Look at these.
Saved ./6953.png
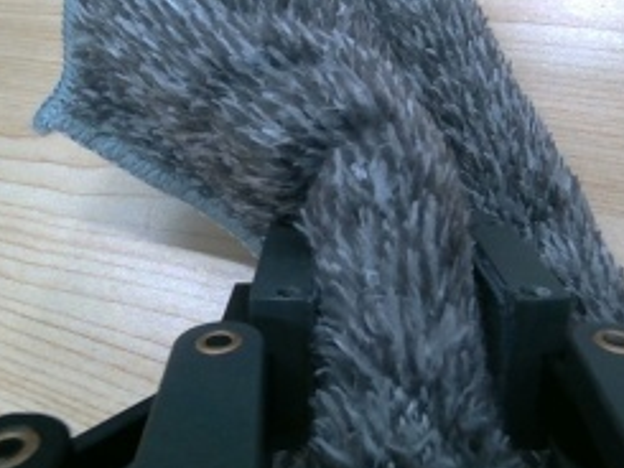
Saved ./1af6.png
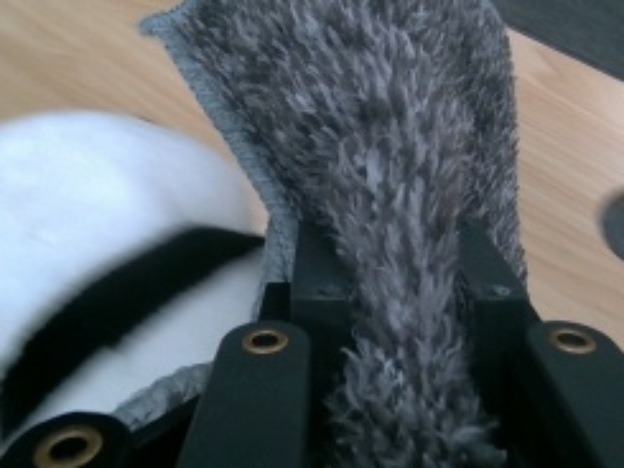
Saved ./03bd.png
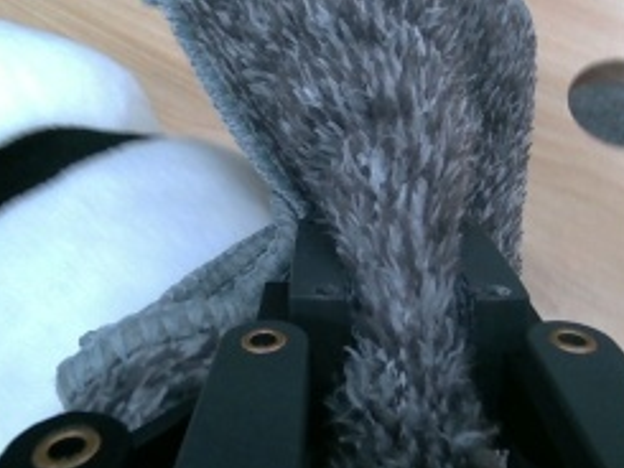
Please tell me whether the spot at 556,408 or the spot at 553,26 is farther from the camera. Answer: It's the spot at 553,26.
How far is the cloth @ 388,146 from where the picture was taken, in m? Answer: Looks like 0.086 metres.
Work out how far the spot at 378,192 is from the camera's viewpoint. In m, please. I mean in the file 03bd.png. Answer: It's roughly 0.084 metres from the lens.
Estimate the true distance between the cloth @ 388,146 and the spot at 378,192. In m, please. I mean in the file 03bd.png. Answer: 0.008 metres
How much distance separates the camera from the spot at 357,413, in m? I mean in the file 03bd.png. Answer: I'd say 0.075 metres.
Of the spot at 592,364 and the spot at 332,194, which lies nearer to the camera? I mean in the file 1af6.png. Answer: The spot at 592,364 is nearer the lens.
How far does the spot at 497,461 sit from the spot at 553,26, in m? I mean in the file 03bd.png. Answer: Roughly 0.251 metres in a straight line.
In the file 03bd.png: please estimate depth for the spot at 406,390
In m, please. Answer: Depth: 0.074 metres.
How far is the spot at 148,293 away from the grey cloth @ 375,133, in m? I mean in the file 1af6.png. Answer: I get 0.103 metres.
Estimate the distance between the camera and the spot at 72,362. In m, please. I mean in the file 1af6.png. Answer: Looks like 0.160 metres.
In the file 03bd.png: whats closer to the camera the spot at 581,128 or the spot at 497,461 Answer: The spot at 497,461 is in front.
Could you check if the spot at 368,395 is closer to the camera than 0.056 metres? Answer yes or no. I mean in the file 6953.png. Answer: No
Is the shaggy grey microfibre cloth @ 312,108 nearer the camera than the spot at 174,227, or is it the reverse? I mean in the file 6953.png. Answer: The shaggy grey microfibre cloth @ 312,108 is closer to the camera.
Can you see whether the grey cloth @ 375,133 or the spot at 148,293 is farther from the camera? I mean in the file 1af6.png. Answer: The spot at 148,293, it's more distant.
